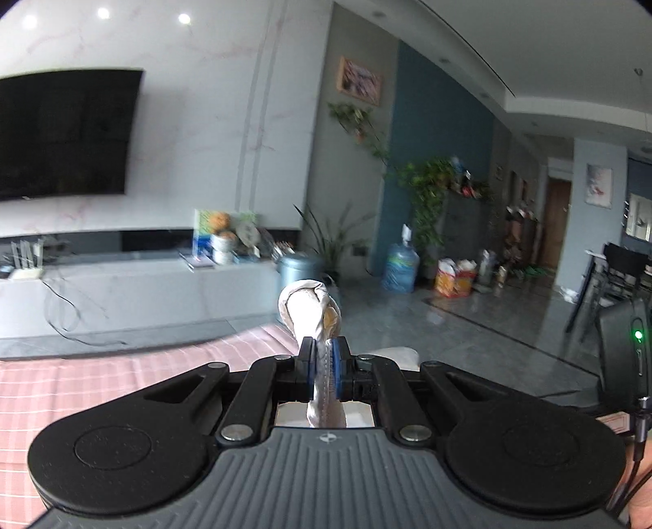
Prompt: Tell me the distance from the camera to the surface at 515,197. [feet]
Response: 14.5 ft

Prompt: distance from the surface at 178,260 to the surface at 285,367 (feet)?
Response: 5.7 ft

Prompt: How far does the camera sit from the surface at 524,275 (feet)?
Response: 13.9 ft

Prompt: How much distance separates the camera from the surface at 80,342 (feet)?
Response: 3.6 ft

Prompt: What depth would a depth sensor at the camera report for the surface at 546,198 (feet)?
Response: 15.4 ft

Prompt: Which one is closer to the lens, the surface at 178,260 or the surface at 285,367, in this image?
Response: the surface at 285,367

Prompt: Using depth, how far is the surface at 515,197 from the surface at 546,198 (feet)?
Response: 3.6 ft

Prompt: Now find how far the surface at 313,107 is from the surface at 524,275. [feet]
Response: 13.9 ft

